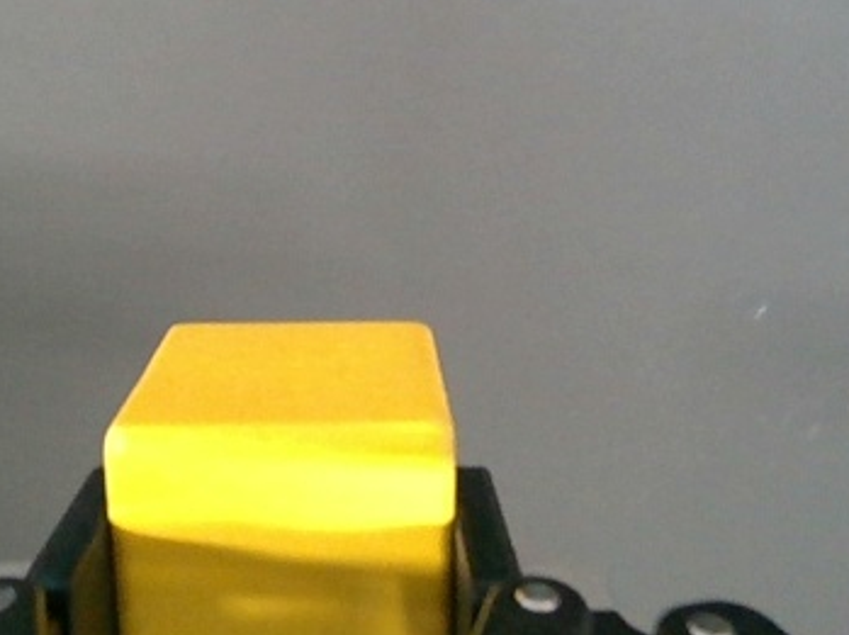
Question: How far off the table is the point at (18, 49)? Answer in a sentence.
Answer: Its height is 0.0 centimetres.

